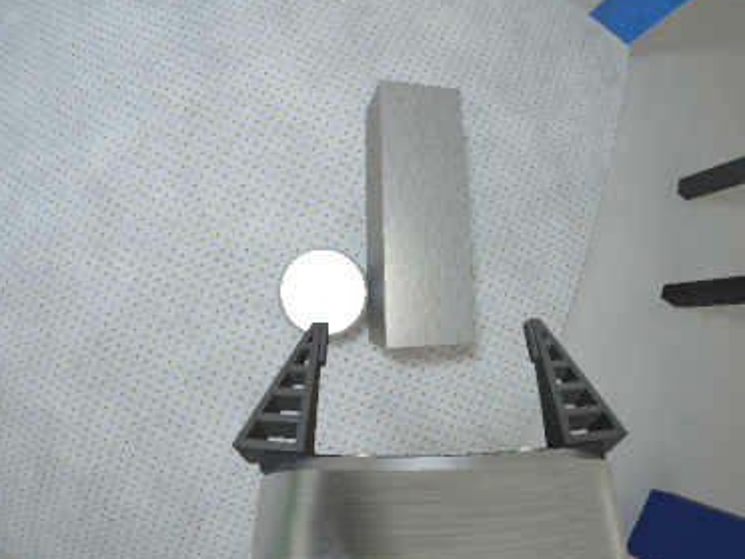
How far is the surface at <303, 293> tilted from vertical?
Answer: around 90 deg
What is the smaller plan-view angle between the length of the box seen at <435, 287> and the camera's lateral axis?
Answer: around 89 deg
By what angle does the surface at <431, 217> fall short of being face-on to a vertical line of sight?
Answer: around 0 deg
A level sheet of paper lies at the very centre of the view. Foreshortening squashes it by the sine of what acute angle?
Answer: around 78 deg
